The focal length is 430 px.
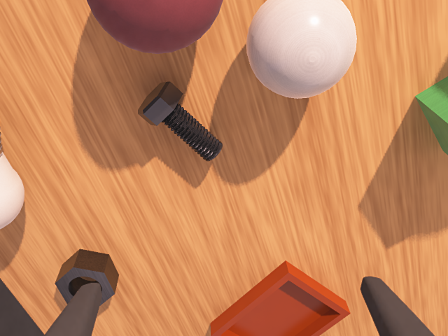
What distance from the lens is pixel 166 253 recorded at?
0.333 m

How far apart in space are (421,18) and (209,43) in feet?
0.407

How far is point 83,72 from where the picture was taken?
0.848 ft

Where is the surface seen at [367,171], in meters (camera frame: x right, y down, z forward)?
(0.101, 0.003, 0.305)

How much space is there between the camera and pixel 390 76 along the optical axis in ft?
0.888

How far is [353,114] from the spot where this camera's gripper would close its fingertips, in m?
0.203

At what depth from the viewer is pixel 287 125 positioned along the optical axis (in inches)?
11.17

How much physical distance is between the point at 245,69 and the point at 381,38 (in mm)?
82

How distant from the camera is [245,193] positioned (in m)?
0.309

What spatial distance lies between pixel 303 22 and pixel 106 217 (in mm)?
196

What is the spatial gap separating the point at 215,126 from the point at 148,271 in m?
0.136

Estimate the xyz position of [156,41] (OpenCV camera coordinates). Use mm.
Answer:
(-31, -57, 194)

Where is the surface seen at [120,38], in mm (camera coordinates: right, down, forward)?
(-48, -60, 198)

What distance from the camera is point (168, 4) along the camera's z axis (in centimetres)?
18.0

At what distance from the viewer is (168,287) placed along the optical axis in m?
0.351

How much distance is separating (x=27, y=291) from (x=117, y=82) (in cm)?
19.7

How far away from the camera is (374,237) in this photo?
1.102 feet

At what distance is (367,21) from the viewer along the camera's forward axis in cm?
25.3

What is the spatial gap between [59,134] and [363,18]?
200 millimetres
